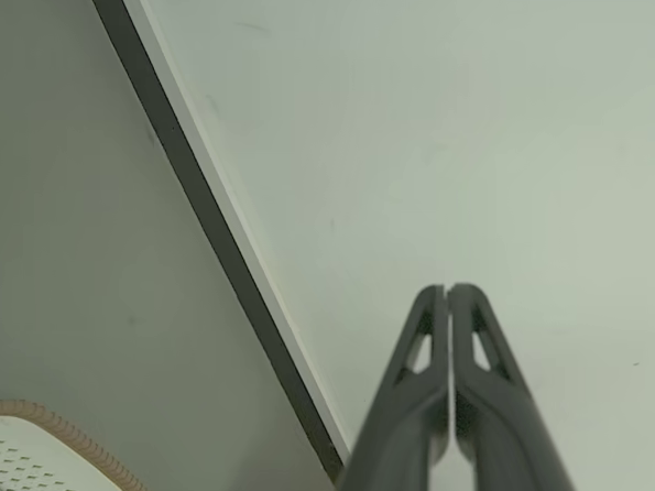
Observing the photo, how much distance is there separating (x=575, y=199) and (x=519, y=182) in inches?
3.15

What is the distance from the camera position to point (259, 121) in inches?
29.93

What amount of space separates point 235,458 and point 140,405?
20.0 centimetres

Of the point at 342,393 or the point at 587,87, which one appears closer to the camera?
the point at 587,87

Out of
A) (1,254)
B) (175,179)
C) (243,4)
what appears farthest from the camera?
(175,179)

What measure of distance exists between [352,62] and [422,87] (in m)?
0.09

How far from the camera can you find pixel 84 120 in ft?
2.29

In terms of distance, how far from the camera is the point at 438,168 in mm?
713

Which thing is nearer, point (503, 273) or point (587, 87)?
point (587, 87)

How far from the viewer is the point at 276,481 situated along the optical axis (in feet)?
2.92

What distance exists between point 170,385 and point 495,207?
490 mm

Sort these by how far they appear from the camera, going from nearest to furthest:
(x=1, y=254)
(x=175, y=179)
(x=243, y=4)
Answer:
(x=1, y=254)
(x=243, y=4)
(x=175, y=179)

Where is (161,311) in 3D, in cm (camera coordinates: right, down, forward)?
(-21.1, 8.6, 75.0)

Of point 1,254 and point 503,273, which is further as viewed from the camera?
point 503,273

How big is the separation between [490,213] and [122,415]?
51.8 centimetres

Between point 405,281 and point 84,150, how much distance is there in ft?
1.46

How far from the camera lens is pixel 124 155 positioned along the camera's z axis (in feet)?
2.45

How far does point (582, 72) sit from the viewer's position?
605 mm

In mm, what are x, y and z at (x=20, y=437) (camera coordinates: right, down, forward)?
(-215, 137, 418)

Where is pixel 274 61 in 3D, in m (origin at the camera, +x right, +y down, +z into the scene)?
(-0.064, -0.235, 0.716)

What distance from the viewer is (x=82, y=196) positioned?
677mm

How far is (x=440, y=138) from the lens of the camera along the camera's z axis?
2.279 feet

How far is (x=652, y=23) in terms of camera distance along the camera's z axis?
0.56 meters
